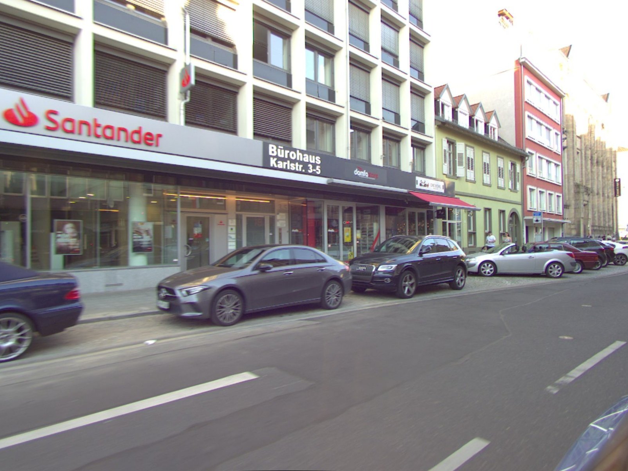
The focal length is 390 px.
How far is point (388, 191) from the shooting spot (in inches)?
720

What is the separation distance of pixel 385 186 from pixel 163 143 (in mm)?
9675

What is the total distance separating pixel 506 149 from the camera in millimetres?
30548

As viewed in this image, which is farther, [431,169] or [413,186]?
[431,169]

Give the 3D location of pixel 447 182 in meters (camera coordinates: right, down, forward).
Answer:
(7.13, -2.73, 21.38)

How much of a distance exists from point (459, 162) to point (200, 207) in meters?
16.8

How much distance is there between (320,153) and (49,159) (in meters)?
8.64

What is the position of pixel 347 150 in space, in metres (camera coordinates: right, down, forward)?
(1.44, -3.59, 17.23)

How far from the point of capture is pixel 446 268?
1167 cm

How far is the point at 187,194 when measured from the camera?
14002 millimetres

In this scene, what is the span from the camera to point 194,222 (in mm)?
13122

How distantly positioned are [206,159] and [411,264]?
6369 mm

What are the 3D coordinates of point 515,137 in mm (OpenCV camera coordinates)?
(16523, -7818, 33196)

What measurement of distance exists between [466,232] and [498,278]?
35.9 feet

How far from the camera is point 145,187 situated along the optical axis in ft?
39.3

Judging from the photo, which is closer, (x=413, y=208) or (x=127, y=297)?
(x=127, y=297)

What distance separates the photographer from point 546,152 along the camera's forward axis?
121 ft

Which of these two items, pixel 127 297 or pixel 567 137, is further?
pixel 567 137

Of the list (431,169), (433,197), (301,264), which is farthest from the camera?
(431,169)

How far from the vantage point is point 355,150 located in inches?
729

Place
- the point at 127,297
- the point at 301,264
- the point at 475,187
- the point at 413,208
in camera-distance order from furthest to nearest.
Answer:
the point at 475,187
the point at 413,208
the point at 127,297
the point at 301,264

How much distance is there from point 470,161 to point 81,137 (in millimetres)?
23364

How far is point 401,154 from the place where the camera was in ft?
69.3
